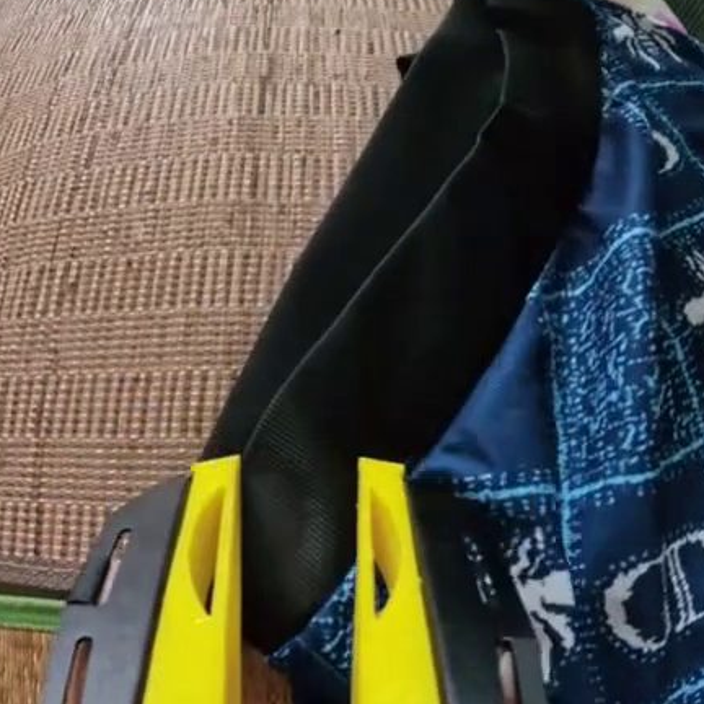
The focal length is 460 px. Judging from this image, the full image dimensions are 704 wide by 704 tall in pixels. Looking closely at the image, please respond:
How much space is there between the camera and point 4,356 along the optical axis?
0.772 ft

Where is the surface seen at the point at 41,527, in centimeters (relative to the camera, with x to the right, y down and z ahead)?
(-17.0, 8.8, 20.1)

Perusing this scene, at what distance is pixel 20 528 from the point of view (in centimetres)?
19.8

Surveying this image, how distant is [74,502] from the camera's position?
209mm

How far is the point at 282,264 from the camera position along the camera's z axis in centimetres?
24.6

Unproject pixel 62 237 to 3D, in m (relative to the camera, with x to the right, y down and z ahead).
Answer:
(-0.183, -0.084, 0.263)

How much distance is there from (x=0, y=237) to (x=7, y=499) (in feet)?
0.59

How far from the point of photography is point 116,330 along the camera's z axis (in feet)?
0.80

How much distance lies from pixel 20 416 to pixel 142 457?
0.279ft

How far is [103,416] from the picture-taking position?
227 millimetres

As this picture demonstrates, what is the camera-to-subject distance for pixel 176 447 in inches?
8.78

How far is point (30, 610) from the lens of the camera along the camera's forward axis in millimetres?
179

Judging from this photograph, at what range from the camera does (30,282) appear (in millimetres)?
253

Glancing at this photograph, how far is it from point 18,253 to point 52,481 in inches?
6.23

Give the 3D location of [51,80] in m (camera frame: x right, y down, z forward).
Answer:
(-0.237, -0.243, 0.307)
